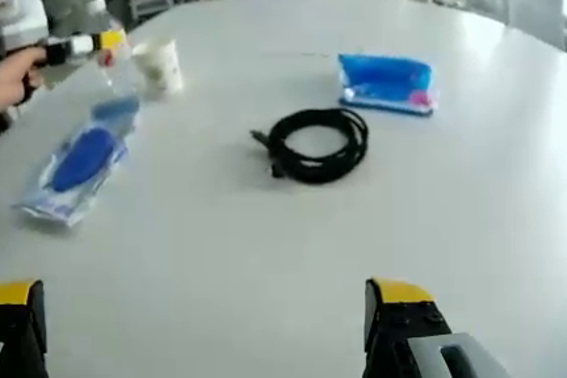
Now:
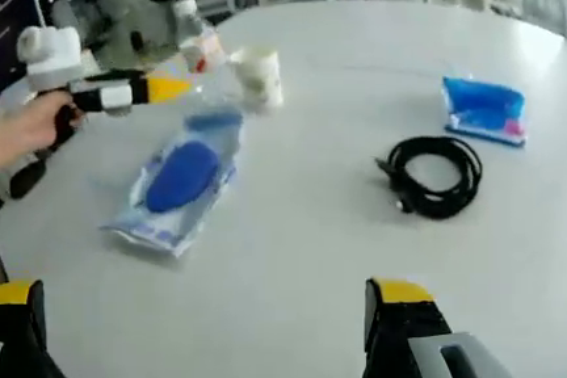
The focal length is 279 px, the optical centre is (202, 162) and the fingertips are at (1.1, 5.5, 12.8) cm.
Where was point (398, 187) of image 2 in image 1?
[273, 155]
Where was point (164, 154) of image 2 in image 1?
[72, 141]
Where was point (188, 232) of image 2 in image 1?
[79, 205]
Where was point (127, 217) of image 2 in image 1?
[35, 196]
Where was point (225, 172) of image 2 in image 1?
[116, 152]
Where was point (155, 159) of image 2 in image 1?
[64, 146]
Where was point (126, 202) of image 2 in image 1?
[36, 184]
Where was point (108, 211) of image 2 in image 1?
[21, 193]
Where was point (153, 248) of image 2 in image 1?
[50, 219]
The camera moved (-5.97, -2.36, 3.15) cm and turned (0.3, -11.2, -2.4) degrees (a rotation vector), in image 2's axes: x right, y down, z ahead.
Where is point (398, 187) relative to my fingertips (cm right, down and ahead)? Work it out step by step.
Same point in image 1: (273, 155)
Lens distortion: too large to triangulate
Depth ≈ 20.4 cm
Right of the camera ≈ 17.5 cm
Down from the camera ≈ 2.2 cm
From the fingertips = (right, down, depth) - fingertips = (17.5, 2.2, 20.4) - (1.1, 5.5, 12.8) = (16.4, -3.3, 7.6) cm
Between the fingers? no
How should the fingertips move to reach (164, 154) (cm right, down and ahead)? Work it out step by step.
Same point in image 1: (72, 141)
Lens distortion: too large to triangulate
Depth ≈ 37.0 cm
Right of the camera = (x - centre x) · depth / focal length = (164 - 202) · 37.0 / 279 = -5.0 cm
Down from the camera = (y - centre y) · depth / focal length = (154 - 162) · 37.0 / 279 = -1.1 cm
From the fingertips = (right, down, depth) - fingertips = (-5.0, -1.1, 37.0) - (1.1, 5.5, 12.8) = (-6.1, -6.6, 24.2) cm
Between the fingers? no
